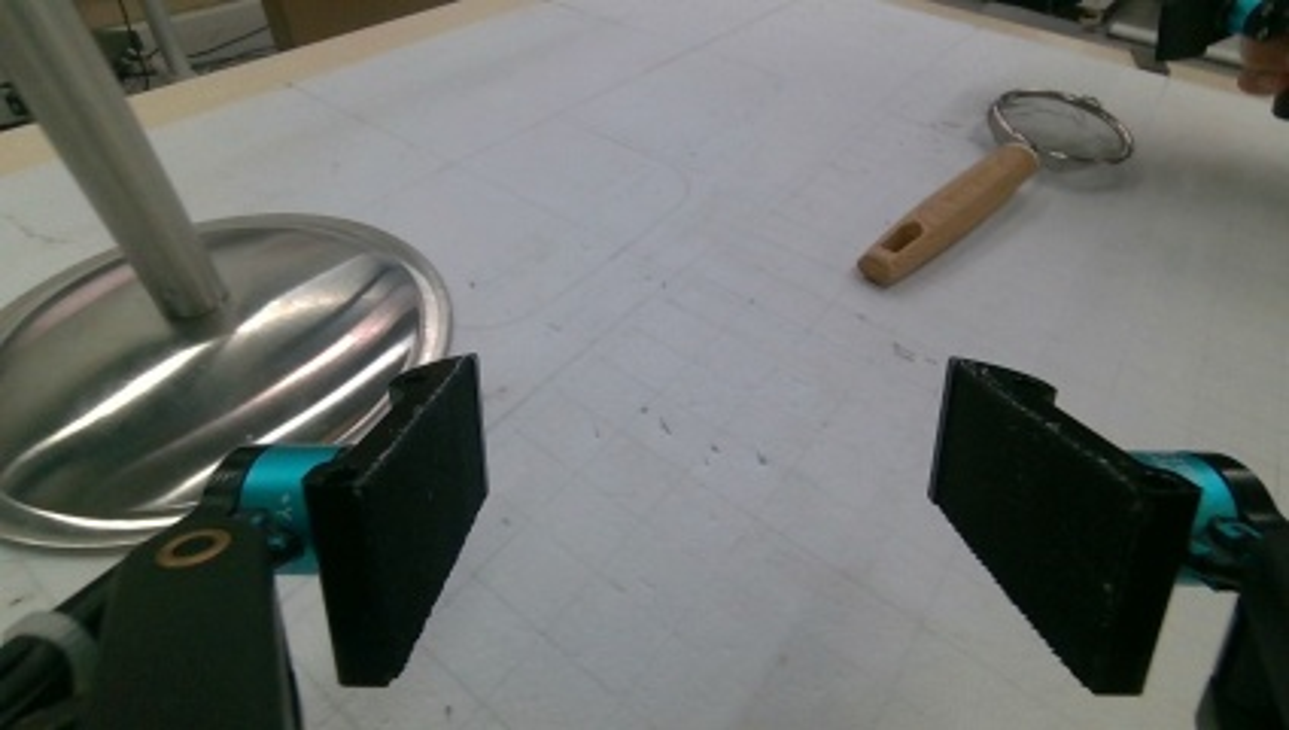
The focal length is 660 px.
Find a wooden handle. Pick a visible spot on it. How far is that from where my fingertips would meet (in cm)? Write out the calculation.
Where the fingertips would meet: pixel (704, 402), depth: about 11.2 cm
Wooden handle: pixel (977, 190), depth: about 28.1 cm
Ahead = object depth - fingertip depth = 28.1 - 11.2 = 16.9 cm
Right of the fingertips: about 13.4 cm
Down from the fingertips: about -8.1 cm
Total distance = sqrt(ahead^2 + right^2 + down^2) = sqrt(16.9^2 + 13.4^2 + (-8.1)^2) = 23.0 cm
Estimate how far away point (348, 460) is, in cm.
7.2
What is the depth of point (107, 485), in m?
0.167
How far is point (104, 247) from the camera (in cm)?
24.6
